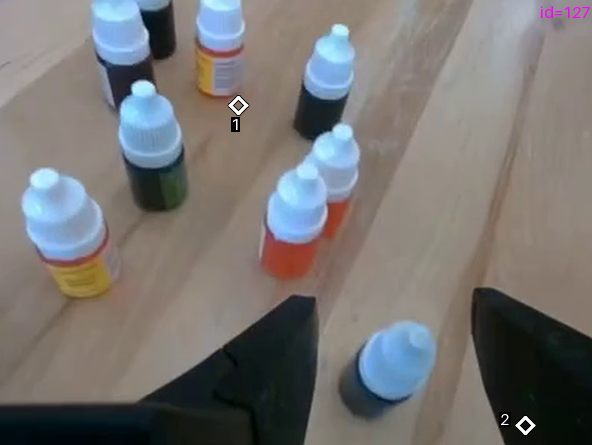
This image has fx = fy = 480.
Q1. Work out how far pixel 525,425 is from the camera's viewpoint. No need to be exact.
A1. 3 inches

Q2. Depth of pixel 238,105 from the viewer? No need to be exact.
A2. 8 inches

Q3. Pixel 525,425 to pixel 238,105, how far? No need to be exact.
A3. 6 inches

